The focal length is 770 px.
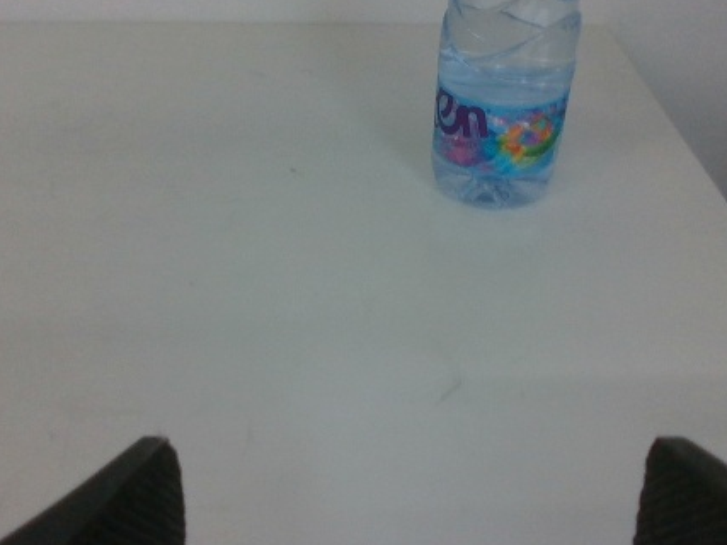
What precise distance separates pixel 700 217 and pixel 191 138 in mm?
285

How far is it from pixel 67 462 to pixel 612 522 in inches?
7.44

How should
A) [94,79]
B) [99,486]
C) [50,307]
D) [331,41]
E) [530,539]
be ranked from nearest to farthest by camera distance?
[99,486] → [530,539] → [50,307] → [94,79] → [331,41]

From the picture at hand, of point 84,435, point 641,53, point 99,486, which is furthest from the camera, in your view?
point 641,53

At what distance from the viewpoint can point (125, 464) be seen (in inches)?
4.04

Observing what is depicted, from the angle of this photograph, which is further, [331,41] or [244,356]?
[331,41]

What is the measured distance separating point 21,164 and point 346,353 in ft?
0.77

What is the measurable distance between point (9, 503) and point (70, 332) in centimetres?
8.3

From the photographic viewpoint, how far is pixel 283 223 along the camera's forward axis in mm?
388

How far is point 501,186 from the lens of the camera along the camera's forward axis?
38.4cm

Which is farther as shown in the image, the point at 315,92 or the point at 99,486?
the point at 315,92

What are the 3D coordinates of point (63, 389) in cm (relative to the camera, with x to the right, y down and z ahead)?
(-11.6, 4.5, 30.2)

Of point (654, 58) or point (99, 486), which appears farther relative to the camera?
point (654, 58)

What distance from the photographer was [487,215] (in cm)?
39.5

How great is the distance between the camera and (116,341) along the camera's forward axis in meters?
0.32

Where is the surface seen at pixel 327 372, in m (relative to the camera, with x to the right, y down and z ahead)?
(-0.014, 0.040, 0.308)

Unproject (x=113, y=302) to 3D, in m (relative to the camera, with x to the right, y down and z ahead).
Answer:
(-0.110, 0.013, 0.341)

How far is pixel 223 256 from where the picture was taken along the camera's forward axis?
36.7 cm

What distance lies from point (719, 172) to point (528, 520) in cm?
51.8

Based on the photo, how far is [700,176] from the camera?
428mm

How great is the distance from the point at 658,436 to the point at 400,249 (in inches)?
5.73

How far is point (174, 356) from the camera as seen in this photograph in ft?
1.03

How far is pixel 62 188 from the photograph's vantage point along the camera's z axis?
0.41m
